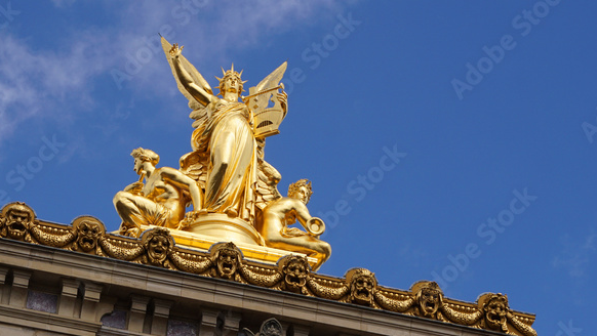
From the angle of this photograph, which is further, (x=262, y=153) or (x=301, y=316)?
(x=262, y=153)

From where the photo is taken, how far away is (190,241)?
1293 inches

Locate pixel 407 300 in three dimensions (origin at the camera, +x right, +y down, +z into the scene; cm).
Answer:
(186, 226, 3059)

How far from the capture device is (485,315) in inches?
1209

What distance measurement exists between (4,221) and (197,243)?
434cm

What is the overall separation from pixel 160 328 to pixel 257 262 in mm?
2395

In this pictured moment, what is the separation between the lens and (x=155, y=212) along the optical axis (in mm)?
33884

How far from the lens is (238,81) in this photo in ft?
121

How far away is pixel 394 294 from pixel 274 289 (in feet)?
6.91

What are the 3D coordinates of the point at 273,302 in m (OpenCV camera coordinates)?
(-0.42, 2.26, 29.97)

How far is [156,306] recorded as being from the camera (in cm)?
2970

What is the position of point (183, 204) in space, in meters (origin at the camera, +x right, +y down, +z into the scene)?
(-2.21, 0.70, 34.34)

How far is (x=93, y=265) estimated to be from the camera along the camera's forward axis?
2955 cm

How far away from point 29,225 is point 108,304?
188 centimetres

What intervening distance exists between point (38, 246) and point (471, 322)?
7441 millimetres

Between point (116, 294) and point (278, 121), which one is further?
point (278, 121)

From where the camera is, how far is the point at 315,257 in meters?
34.0

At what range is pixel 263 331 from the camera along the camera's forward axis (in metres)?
29.3

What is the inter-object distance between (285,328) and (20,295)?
175 inches

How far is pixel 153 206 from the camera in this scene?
33.9 meters

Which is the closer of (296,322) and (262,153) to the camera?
(296,322)
